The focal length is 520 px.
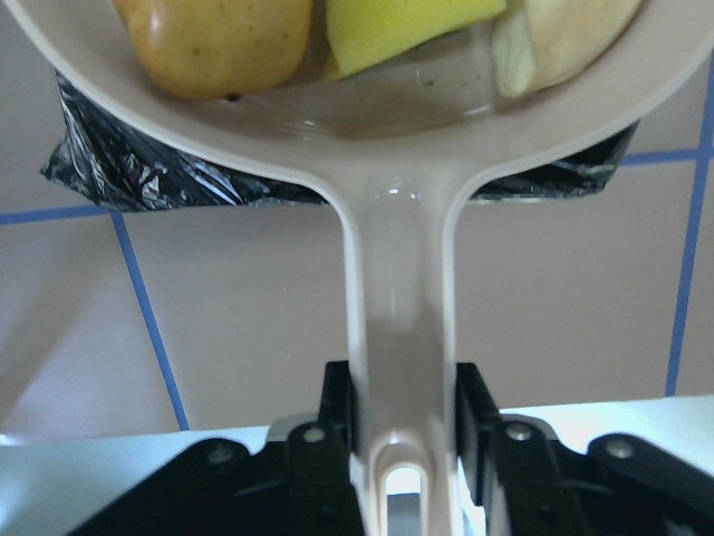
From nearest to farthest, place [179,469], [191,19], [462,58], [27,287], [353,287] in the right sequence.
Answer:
[179,469], [353,287], [191,19], [462,58], [27,287]

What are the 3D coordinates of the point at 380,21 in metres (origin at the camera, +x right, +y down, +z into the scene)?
(0.005, -0.084, 0.179)

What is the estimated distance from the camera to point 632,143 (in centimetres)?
40.7

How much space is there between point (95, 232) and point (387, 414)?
390 mm

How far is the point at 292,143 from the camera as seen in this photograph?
180mm

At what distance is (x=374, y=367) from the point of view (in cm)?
14.7

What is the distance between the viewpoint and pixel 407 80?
197 millimetres

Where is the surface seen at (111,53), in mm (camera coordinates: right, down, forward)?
(-81, -68, 165)

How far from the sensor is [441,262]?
147 millimetres

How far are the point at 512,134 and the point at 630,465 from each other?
0.110m

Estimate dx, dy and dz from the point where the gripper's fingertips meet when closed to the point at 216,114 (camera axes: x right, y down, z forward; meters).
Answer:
(-0.065, -0.093, 0.029)

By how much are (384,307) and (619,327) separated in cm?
39.6

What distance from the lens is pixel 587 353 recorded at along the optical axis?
483 millimetres

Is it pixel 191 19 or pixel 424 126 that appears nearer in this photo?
pixel 191 19

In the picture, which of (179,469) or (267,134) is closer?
(179,469)

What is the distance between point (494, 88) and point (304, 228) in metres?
0.265

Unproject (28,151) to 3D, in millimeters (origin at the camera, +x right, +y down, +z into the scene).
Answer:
(-272, -93, 418)

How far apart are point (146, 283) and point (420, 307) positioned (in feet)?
1.254

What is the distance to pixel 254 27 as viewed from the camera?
178 mm

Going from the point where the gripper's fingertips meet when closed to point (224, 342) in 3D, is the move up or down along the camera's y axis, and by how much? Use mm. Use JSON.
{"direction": "down", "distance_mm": 32}

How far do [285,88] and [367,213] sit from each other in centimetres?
7.7

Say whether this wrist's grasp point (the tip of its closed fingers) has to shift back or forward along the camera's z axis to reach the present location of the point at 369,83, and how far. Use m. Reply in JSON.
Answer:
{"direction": "forward", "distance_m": 0.037}

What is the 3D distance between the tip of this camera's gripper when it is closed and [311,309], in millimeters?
319

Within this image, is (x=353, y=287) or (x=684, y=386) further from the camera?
(x=684, y=386)

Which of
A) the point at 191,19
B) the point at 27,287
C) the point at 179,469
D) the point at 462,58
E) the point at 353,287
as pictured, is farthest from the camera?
the point at 27,287

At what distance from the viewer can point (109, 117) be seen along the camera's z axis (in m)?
0.311

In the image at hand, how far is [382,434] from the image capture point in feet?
0.482
